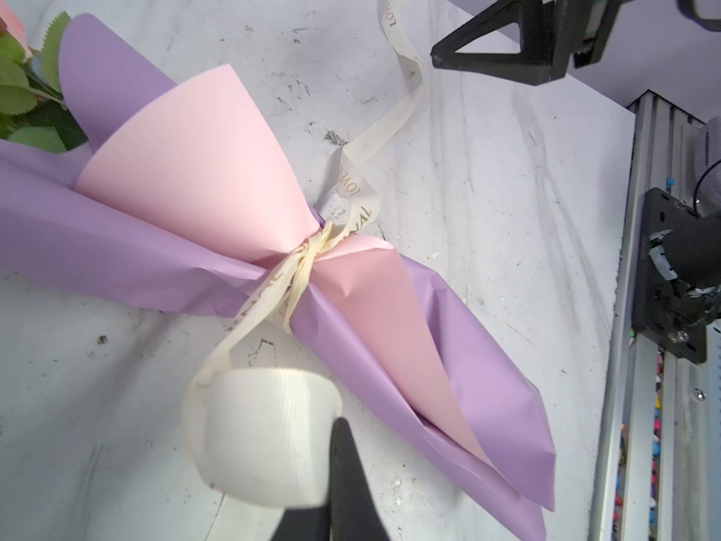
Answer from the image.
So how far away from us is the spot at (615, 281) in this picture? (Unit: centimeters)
I'd estimate 34.4 cm.
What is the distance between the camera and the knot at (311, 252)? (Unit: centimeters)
16.4 cm, roughly.
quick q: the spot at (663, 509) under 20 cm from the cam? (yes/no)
No.
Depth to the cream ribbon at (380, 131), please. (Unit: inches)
13.1 in from the camera.
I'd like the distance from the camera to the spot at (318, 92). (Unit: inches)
I'd say 13.0 in.
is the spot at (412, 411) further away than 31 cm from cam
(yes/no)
No.
